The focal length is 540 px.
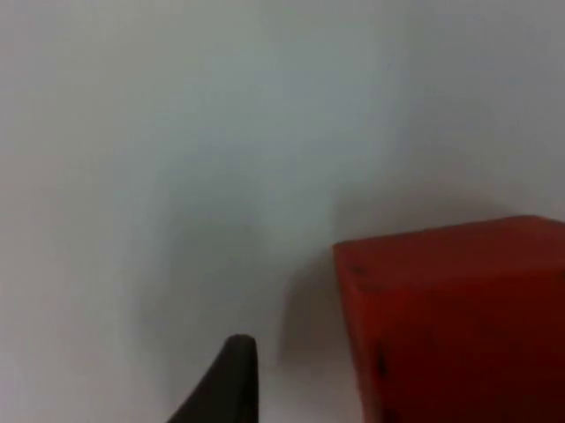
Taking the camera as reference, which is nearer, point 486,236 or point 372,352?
point 372,352

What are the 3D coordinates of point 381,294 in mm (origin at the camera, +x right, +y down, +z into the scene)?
(15, 11, 83)

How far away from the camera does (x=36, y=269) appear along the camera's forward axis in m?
0.131

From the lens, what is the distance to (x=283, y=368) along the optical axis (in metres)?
0.132

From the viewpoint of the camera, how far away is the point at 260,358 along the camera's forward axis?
132 mm

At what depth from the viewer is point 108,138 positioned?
12.9cm

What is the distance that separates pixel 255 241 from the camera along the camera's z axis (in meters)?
0.130

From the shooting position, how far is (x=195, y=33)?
12.7 centimetres

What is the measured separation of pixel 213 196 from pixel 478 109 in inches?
2.60

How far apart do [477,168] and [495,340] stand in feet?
0.188

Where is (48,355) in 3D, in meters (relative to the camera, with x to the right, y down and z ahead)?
(-0.057, 0.032, 0.132)

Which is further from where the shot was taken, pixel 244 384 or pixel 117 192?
pixel 117 192

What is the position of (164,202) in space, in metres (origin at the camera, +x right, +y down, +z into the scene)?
(-0.028, -0.006, 0.130)

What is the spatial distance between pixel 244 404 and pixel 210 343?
0.049m

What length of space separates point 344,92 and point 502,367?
7.2cm

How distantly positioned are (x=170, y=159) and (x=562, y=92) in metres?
0.094

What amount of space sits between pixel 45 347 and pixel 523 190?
0.398 ft

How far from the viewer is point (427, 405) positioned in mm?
84

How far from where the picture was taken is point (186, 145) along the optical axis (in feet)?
0.423

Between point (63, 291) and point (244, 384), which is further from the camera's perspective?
point (63, 291)

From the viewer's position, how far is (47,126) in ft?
0.423
